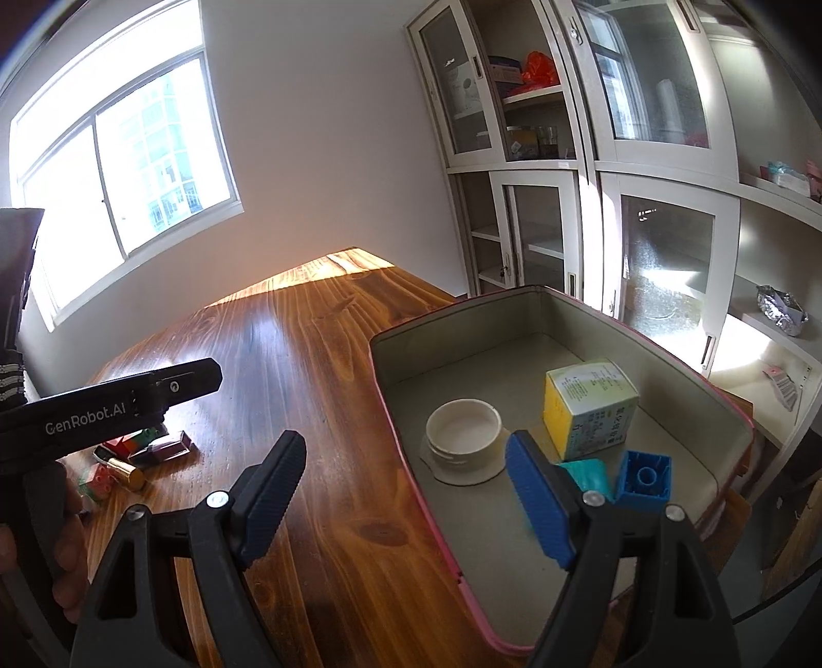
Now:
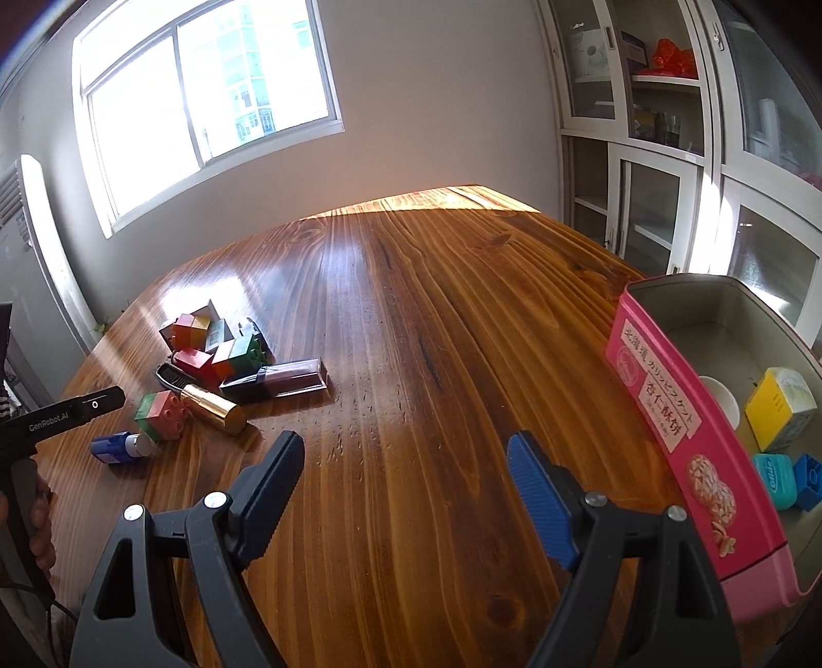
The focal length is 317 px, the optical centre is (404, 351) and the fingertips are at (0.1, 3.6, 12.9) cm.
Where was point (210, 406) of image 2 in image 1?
[122, 471]
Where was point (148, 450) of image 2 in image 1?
[90, 507]
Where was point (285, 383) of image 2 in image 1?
[165, 451]
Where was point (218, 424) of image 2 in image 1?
[128, 484]
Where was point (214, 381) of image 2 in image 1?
[126, 453]
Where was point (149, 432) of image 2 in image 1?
[89, 494]
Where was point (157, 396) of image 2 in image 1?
[92, 467]
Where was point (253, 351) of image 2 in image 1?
[146, 430]
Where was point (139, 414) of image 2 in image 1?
[82, 481]
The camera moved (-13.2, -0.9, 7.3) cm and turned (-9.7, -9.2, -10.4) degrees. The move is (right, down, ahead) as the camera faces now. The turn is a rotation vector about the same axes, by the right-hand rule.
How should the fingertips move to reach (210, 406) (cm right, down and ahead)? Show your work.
Same point in image 1: (122, 471)
Lens distortion: too large to triangulate
Depth: about 21.4 cm
Right of the camera: about -15.3 cm
Down from the camera: about 4.3 cm
From the fingertips = (right, down, depth) - fingertips = (-15.3, 4.3, 21.4) - (0.1, 3.6, 12.9) = (-15.4, 0.7, 8.5) cm
Between the fingers? no
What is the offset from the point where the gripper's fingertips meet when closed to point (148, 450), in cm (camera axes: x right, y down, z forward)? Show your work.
Same point in image 1: (90, 507)
Lens distortion: too large to triangulate
Depth: about 20.1 cm
Right of the camera: about -22.6 cm
Down from the camera: about 8.7 cm
From the fingertips = (right, down, depth) - fingertips = (-22.6, 8.7, 20.1) - (0.1, 3.6, 12.9) = (-22.7, 5.1, 7.2) cm
Between the fingers? no
